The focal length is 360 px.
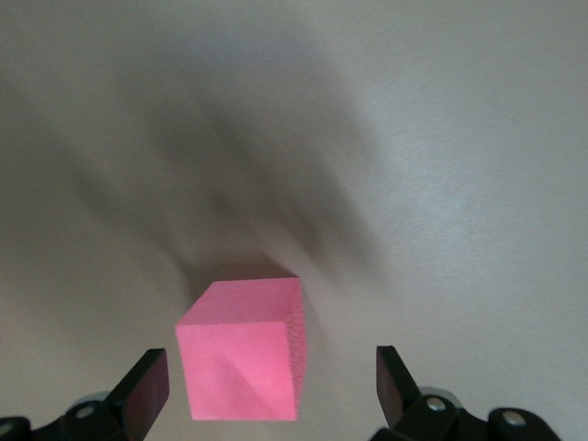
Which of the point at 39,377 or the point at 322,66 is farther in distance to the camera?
the point at 39,377

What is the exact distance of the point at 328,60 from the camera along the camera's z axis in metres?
0.198

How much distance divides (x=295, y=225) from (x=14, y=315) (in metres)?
0.225

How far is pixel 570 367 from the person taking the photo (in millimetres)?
223

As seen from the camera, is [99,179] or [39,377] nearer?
[99,179]

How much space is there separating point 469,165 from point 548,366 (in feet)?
0.460

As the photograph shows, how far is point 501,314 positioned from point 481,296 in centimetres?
1.8

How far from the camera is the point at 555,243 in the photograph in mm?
206

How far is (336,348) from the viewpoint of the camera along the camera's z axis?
0.239 meters

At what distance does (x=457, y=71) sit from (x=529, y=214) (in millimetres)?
92

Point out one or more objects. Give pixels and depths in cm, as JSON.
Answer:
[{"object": "pink foam cube", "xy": [242, 359], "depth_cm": 18.6}]

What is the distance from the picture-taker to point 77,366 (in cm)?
26.8

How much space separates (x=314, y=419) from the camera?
254 mm

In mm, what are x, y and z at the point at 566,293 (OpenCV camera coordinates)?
(163, 43, 212)

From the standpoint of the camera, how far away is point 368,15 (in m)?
0.191

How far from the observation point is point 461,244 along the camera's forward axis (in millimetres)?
213

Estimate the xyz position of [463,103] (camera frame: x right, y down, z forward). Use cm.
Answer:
(9.2, -6.6, 19.5)
